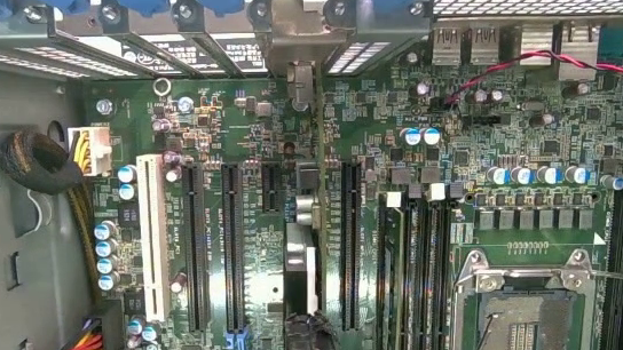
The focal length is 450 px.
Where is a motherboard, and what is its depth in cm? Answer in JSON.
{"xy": [418, 189], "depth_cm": 21.7}
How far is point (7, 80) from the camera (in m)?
0.178
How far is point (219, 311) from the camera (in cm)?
24.4
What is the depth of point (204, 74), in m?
0.224
